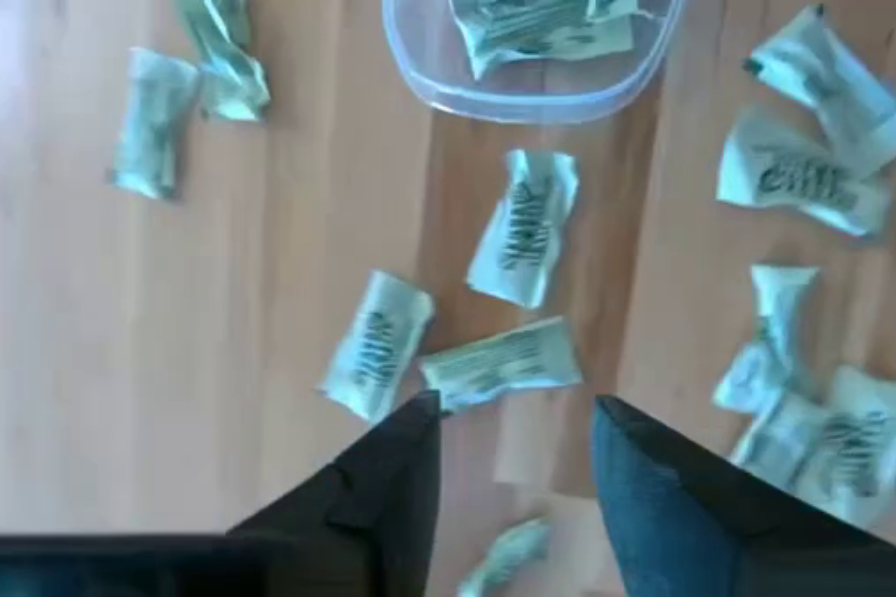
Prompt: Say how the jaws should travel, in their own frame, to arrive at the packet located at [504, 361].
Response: 0.1 in to the right, then 1.5 in down, then 4.6 in forward

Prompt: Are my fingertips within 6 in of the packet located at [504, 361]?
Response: yes

